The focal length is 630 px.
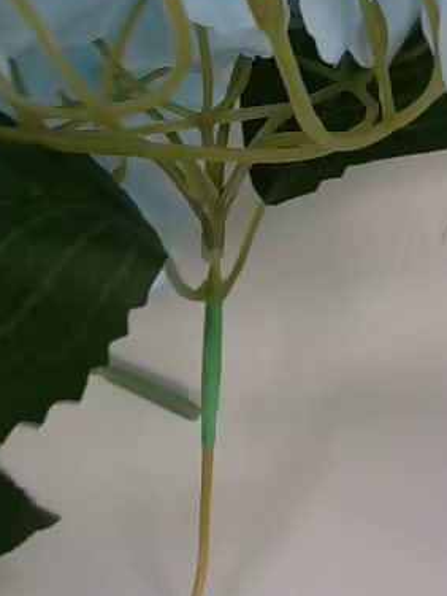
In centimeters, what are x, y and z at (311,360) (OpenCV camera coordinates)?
(2.6, 1.9, 18.9)

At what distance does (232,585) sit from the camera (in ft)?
0.768

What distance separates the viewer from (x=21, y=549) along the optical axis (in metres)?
0.231

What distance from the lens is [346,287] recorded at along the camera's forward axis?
17.8 cm

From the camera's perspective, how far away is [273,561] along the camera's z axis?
0.228 meters

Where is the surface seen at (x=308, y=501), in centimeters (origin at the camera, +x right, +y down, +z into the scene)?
(2.9, 6.9, 21.4)

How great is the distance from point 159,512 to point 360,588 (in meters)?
0.080

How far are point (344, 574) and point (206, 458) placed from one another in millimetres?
72

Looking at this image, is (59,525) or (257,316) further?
(59,525)

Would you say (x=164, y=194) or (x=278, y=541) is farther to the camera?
(x=278, y=541)

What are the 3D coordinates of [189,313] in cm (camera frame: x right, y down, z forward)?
(-1.0, 0.4, 18.3)

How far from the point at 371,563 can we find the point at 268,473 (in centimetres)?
5.6

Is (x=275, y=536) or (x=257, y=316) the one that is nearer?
(x=257, y=316)

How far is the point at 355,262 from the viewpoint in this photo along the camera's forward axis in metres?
0.174

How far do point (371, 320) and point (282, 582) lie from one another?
11.3 cm

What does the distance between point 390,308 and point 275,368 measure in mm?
39

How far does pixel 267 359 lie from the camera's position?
7.45 inches

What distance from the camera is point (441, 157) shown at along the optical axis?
0.160 metres

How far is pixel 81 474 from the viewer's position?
213 mm

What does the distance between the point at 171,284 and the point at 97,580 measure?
130mm

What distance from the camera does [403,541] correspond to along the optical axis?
220 millimetres
